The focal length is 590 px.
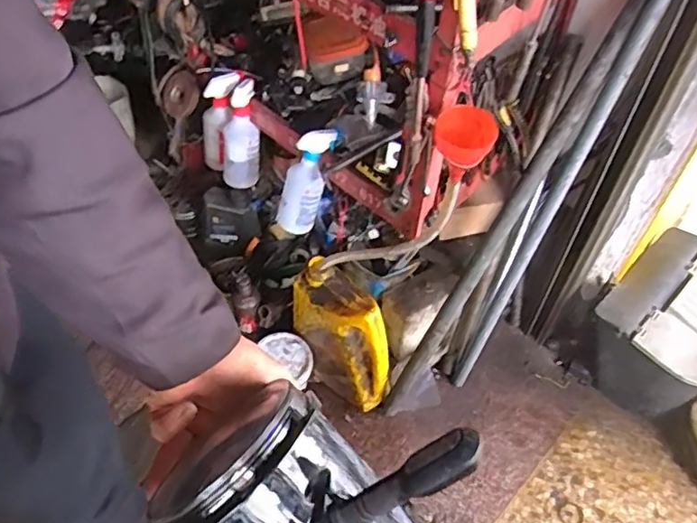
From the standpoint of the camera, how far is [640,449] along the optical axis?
4.042 ft

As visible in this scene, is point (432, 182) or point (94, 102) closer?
point (94, 102)

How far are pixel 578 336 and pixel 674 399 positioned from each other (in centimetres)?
23.8

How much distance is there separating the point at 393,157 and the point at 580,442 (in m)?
0.72

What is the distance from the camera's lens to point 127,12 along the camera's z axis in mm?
1185

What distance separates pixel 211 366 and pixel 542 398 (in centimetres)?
101.3

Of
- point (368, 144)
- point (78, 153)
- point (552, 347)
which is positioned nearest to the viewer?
point (78, 153)

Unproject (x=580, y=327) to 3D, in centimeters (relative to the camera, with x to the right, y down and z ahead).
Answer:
(54.0, 15.2, 135.4)

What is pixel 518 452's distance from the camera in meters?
1.22

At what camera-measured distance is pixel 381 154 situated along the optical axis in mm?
1071

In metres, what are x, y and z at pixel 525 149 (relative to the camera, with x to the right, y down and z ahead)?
(0.302, -0.191, 0.988)

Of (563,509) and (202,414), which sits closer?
(202,414)

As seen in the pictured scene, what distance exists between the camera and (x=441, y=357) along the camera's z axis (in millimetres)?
1274

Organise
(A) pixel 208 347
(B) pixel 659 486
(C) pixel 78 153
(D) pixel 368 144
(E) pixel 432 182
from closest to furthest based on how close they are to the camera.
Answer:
(C) pixel 78 153 → (A) pixel 208 347 → (E) pixel 432 182 → (D) pixel 368 144 → (B) pixel 659 486

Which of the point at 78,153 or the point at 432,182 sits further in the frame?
the point at 432,182

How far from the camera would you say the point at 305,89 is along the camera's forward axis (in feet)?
3.80

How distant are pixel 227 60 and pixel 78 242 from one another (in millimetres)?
988

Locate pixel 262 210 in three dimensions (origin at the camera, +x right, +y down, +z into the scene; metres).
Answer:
(-0.214, -0.127, 1.475)

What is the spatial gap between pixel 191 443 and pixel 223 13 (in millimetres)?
1168

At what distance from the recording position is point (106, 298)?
1.298 feet

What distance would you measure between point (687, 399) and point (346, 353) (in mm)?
711

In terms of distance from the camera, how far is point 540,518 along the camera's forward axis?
1132mm

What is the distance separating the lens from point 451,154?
2.499 ft
